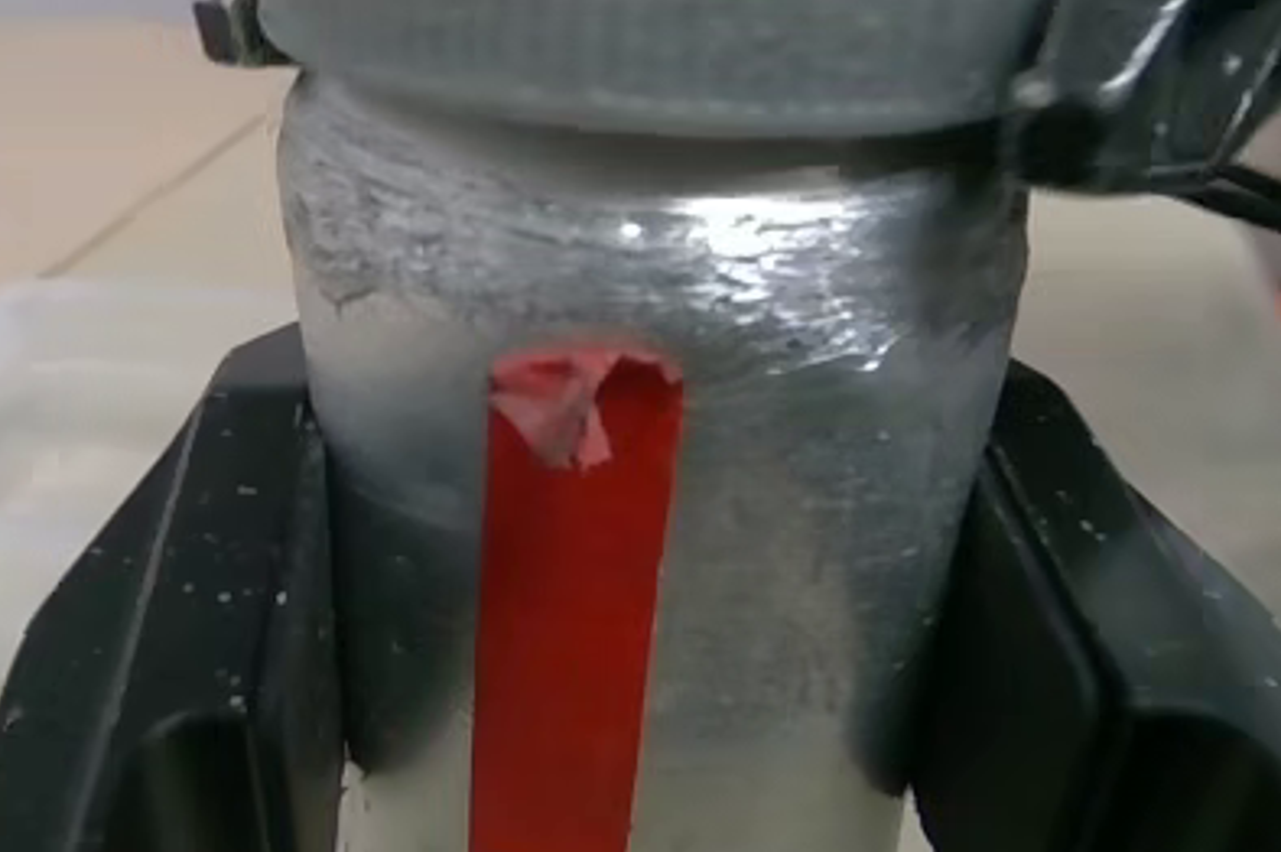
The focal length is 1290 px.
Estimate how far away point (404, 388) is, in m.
0.067
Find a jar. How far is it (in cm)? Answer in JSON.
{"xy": [668, 401], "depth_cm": 6.1}
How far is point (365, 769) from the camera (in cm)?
8.3
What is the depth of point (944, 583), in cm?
7.3
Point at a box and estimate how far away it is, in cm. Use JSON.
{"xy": [21, 499], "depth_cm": 28.8}
